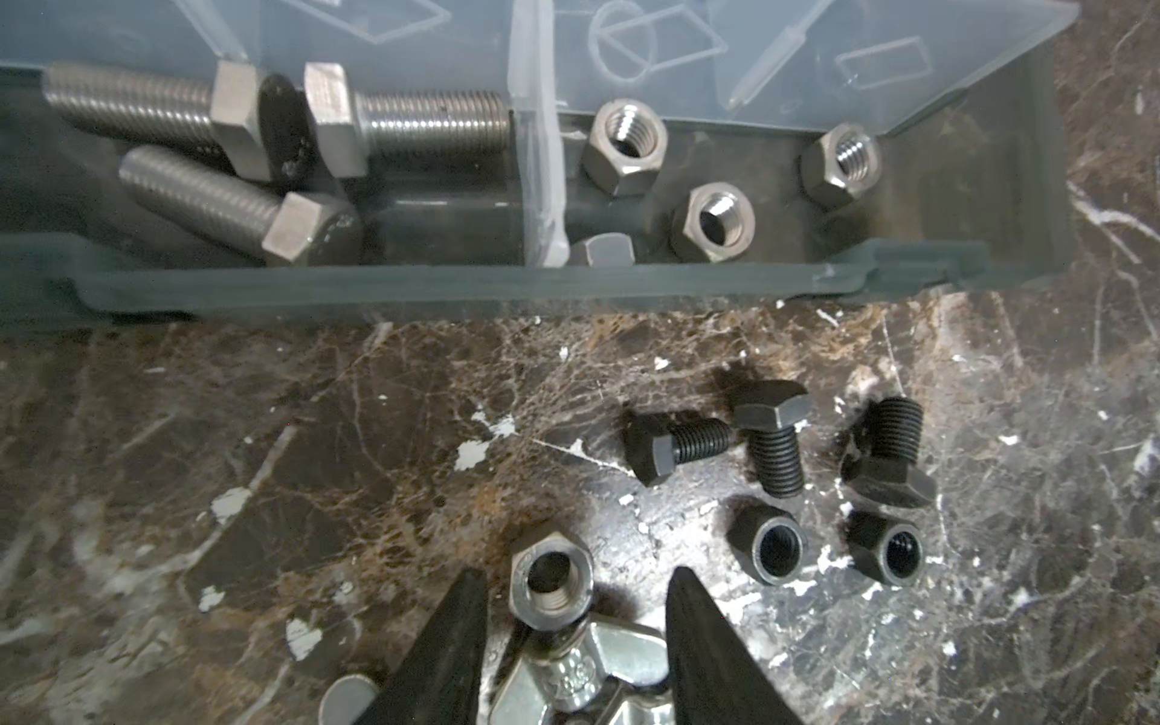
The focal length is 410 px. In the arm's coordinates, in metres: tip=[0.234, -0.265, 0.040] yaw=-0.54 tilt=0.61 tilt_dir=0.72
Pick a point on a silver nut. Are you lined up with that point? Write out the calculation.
Silver nut: at (551, 586)
Going straight down, the gripper lands at: (557, 564)
Error right in the picture ≈ 0.000 m
Error up in the picture ≈ -0.010 m
Picture right, in the arm's axes = (cos(yaw), sin(yaw)) = (cos(-0.54), sin(-0.54)) = (0.858, -0.514)
Picture up, in the arm's axes = (-sin(yaw), cos(yaw)) = (0.514, 0.858)
Move = error right * picture right + error up * picture up = 0.000 * (0.858, -0.514) + (-0.010) * (0.514, 0.858) = (-0.005, -0.009) m
New position = tip + move = (0.234, -0.265) + (-0.005, -0.009) = (0.229, -0.274) m
Distance to move = sqrt((-0.005)^2 + (-0.009)^2) = 0.010 m
Lined up (within 0.02 m)? 0.010 < 0.02, so yes
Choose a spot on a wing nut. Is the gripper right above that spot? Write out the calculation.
Wing nut: at (597, 665)
Going straight down, the gripper lands at: (557, 564)
Error right in the picture ≈ 0.010 m
Error up in the picture ≈ -0.025 m
Picture right, in the arm's axes = (cos(yaw), sin(yaw)) = (cos(-0.54), sin(-0.54)) = (0.858, -0.514)
Picture up, in the arm's axes = (-sin(yaw), cos(yaw)) = (0.514, 0.858)
Move = error right * picture right + error up * picture up = 0.010 * (0.858, -0.514) + (-0.025) * (0.514, 0.858) = (-0.004, -0.027) m
New position = tip + move = (0.234, -0.265) + (-0.004, -0.027) = (0.230, -0.292) m
Distance to move = sqrt((-0.004)^2 + (-0.027)^2) = 0.027 m
Lined up (within 0.02 m)? 0.027 >= 0.02, so no
